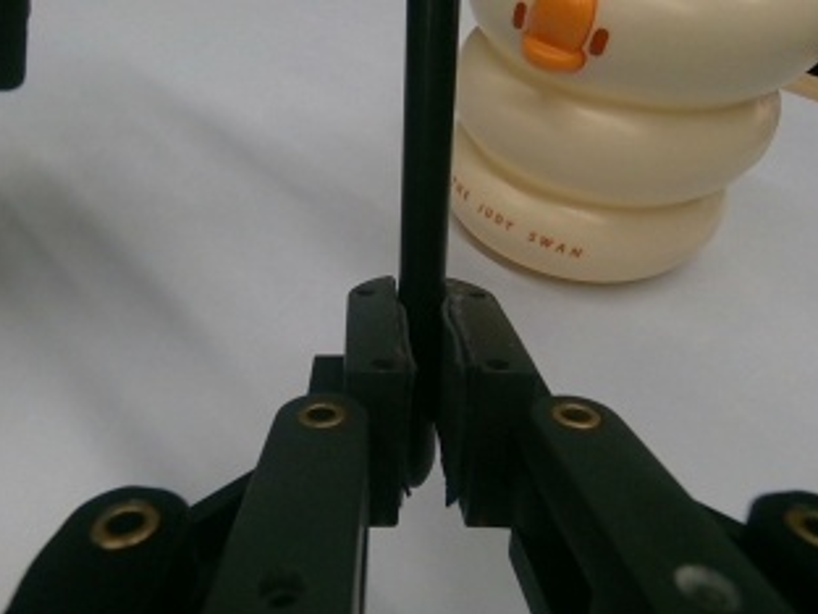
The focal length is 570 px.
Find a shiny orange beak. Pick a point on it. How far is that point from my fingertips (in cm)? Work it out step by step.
Where the fingertips would meet: at (416, 358), depth ~ 11.2 cm
Shiny orange beak: at (554, 59), depth ~ 14.2 cm
Ahead = object depth - fingertip depth = 14.2 - 11.2 = 3.0 cm
Right of the fingertips ~ 3.7 cm
Down from the fingertips ~ -7.3 cm
Total distance = sqrt(ahead**2 + right**2 + down**2) = sqrt(3.0**2 + 3.7**2 + (-7.3)**2) = 8.7 cm
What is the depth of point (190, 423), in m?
0.16
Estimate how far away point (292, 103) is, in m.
0.28
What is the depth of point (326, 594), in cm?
4.3
